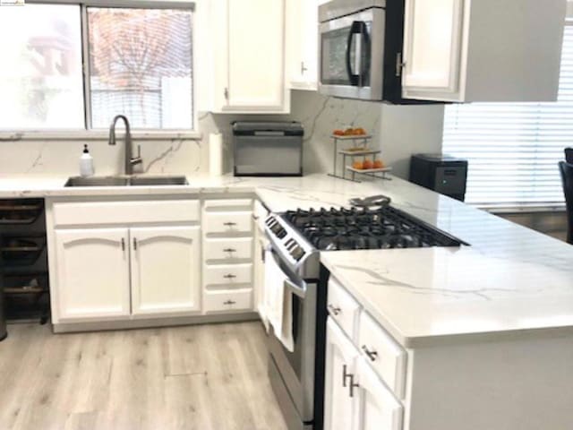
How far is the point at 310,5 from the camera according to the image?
3.67m

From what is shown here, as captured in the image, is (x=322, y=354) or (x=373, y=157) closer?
(x=322, y=354)

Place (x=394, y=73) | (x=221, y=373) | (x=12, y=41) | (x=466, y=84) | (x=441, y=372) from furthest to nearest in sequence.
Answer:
(x=12, y=41), (x=221, y=373), (x=394, y=73), (x=466, y=84), (x=441, y=372)

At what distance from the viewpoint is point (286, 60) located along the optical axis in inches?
155

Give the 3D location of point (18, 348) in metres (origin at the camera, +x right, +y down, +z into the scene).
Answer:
(-1.49, 0.74, 3.56)

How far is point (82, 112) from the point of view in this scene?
162 inches

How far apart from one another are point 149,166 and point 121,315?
1.02 m

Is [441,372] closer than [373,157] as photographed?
Yes

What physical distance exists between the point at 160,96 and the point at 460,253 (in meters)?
2.56

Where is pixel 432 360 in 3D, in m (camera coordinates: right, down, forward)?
(0.37, 0.37, 1.64)

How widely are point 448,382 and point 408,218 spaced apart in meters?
1.32

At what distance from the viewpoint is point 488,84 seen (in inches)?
82.0

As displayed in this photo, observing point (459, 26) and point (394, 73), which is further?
point (394, 73)

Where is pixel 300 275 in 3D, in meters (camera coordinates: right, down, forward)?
(0.05, 0.22, 2.36)

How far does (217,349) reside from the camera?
11.8ft

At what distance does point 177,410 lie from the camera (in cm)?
293

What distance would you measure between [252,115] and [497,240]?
2119 millimetres

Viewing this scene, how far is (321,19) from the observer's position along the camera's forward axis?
3.28 metres

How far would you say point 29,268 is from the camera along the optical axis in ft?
13.3

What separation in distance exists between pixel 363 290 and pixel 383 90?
1025 millimetres

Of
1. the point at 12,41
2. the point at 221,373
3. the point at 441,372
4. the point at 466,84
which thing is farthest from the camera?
the point at 12,41

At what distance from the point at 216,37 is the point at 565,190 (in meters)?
2.28

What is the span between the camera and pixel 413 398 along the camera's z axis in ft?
5.38
